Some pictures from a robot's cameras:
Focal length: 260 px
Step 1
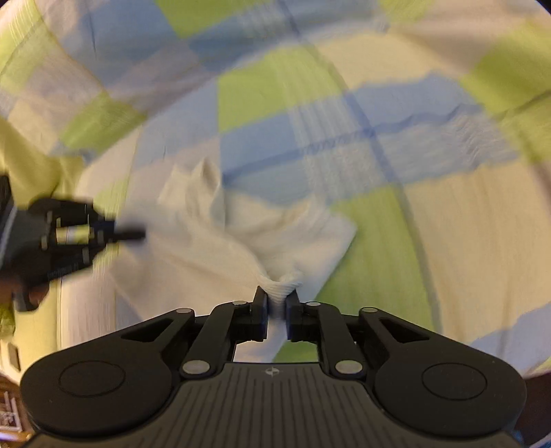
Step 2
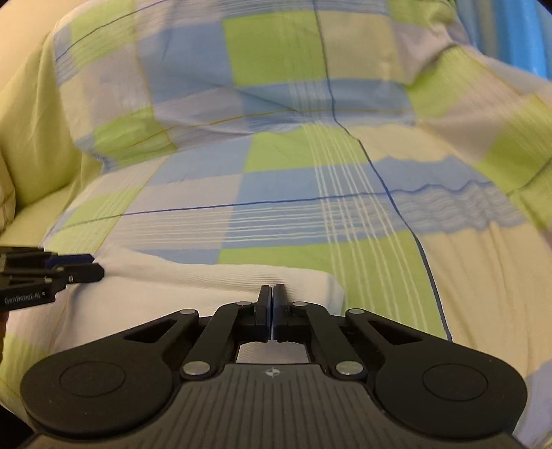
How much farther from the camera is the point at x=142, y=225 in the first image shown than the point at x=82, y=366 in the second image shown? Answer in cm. 16.3cm
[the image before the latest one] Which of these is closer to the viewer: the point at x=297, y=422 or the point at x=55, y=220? the point at x=297, y=422
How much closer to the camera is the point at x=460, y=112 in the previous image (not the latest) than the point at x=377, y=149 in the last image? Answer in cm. 14.1cm
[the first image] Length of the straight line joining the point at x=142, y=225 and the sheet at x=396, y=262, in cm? 21.5cm
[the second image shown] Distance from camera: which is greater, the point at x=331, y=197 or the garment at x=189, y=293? the point at x=331, y=197
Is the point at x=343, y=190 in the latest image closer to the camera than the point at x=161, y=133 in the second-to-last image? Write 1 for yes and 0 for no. 1
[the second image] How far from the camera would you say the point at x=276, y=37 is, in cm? 36.3cm
